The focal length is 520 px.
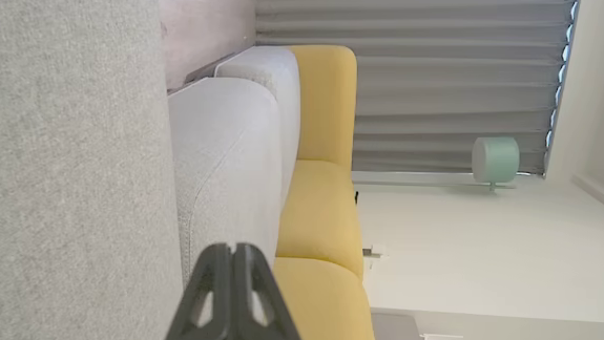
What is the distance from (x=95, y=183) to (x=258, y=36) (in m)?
3.469

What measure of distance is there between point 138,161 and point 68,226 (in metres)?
0.093

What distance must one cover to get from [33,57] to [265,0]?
3502 millimetres

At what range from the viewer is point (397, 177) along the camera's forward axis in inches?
145.66

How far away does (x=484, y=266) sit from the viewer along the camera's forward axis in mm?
2460

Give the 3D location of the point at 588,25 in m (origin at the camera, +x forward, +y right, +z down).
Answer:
(3.502, 1.757, -0.885)

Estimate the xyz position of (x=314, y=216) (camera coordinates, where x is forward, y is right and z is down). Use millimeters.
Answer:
(2097, 47, 190)

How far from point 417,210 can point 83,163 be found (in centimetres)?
299.8

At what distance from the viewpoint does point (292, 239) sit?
1.884 metres

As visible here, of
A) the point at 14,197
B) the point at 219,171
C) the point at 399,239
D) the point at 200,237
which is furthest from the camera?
the point at 399,239

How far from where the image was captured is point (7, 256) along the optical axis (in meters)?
0.156

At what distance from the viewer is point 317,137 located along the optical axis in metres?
2.872

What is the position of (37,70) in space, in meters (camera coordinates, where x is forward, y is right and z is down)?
(0.178, -0.096, -0.037)

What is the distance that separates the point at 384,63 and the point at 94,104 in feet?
11.547

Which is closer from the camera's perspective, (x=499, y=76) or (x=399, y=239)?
(x=399, y=239)

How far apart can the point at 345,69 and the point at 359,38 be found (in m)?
0.836

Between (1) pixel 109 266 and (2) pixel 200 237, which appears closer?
(1) pixel 109 266

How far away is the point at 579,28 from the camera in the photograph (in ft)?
11.514

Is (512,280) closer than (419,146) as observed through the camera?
Yes

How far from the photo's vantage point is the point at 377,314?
204.2 cm

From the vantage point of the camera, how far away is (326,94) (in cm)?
283.8

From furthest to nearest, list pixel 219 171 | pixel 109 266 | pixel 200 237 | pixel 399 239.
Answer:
pixel 399 239, pixel 219 171, pixel 200 237, pixel 109 266

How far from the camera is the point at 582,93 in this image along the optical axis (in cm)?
361.9
